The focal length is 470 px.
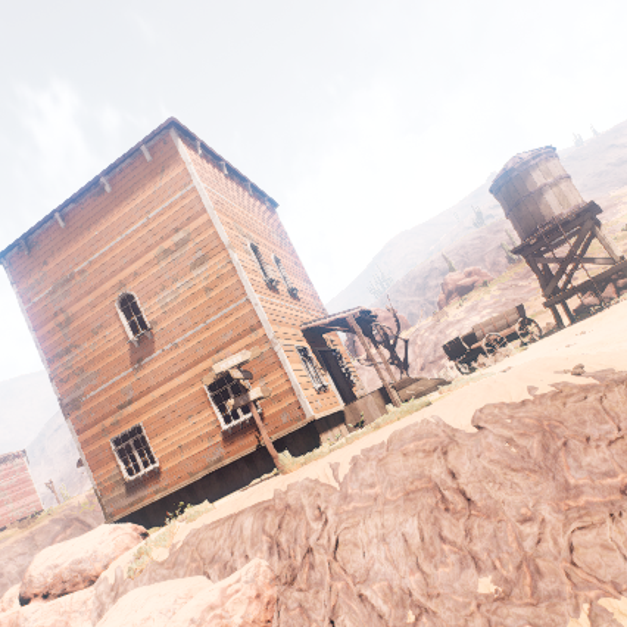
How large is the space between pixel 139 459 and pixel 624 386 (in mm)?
13706

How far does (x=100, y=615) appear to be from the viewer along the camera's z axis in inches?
331

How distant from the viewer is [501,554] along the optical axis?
5.05m

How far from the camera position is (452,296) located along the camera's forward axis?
41.7m

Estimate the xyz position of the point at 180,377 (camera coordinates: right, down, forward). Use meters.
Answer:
(-4.17, 2.06, 14.60)

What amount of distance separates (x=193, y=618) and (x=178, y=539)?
2.90m

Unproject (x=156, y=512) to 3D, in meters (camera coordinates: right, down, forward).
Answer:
(-5.05, 6.44, 14.55)

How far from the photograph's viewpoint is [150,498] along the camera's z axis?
14421mm

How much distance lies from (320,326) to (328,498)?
9.53 metres

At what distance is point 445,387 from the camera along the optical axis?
9866mm

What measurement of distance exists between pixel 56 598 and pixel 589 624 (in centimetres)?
993

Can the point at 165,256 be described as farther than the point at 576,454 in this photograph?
Yes

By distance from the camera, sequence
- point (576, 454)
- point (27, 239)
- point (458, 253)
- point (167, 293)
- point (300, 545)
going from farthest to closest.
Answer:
point (458, 253), point (27, 239), point (167, 293), point (300, 545), point (576, 454)

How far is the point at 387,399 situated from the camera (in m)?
15.5

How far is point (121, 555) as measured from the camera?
1008 cm

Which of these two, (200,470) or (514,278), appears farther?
(514,278)

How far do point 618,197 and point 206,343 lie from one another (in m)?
62.8

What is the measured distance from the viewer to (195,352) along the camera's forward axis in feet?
47.7

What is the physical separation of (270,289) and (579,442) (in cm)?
1156

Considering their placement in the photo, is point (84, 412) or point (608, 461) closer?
point (608, 461)

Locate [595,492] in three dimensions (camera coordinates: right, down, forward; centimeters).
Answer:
(309, 197, 497)

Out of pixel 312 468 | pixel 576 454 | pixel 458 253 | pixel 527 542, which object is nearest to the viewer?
pixel 527 542

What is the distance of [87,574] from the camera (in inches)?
373
